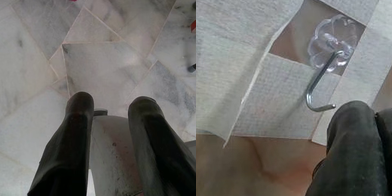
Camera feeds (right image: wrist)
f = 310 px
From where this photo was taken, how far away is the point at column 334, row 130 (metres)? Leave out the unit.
0.097
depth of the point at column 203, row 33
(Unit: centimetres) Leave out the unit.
9.2
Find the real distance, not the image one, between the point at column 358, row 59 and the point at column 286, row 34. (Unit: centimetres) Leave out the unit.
3.9
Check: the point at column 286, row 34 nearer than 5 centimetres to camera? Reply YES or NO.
NO
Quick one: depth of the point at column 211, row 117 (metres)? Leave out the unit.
0.109
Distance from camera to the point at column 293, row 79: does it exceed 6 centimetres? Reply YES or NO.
YES
